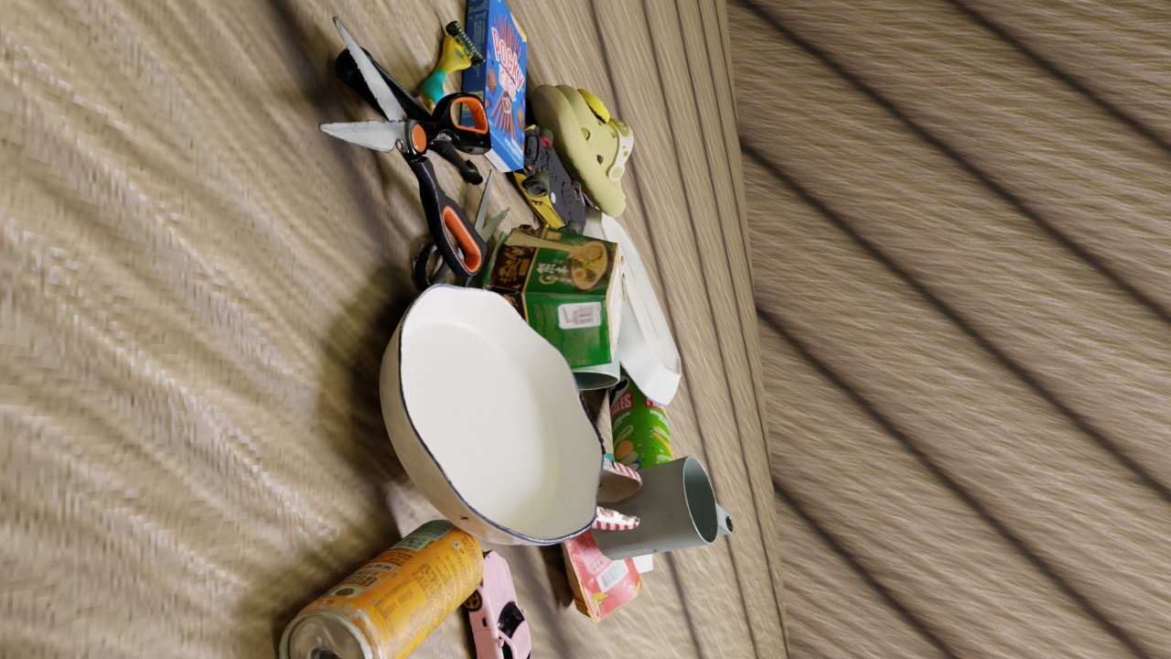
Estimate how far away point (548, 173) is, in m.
0.86
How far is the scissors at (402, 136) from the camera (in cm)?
60.0
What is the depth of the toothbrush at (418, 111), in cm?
64.7
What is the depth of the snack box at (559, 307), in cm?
74.8
